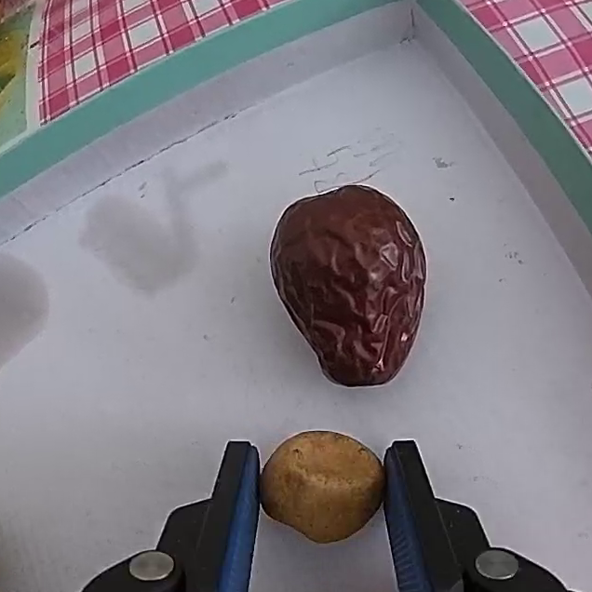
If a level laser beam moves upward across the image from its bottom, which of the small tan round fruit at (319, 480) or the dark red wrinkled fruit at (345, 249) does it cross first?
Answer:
The small tan round fruit.
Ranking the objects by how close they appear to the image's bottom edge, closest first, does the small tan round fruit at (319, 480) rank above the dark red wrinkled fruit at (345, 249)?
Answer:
Yes.
